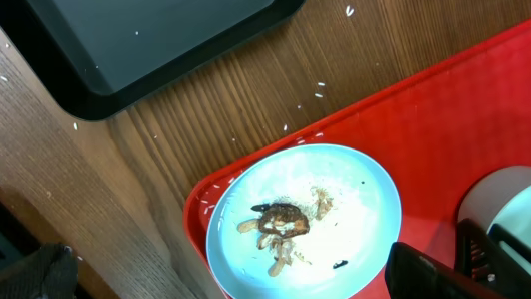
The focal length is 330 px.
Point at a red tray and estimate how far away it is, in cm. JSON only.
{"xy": [454, 124], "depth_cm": 30.4}
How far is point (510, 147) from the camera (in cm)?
32.1
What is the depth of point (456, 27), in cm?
27.4
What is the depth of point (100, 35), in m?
0.241
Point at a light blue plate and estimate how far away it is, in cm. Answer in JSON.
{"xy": [303, 292], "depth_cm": 33.6}
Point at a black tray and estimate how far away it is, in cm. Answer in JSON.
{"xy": [93, 89], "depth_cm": 25.1}
